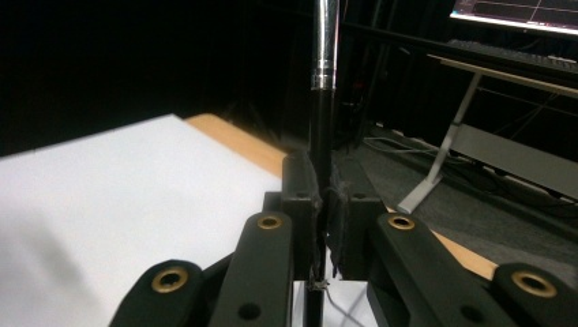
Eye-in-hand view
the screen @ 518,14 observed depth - 1.26 metres
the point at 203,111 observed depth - 1.48 metres
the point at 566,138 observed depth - 1.47 metres
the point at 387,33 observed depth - 1.05 metres
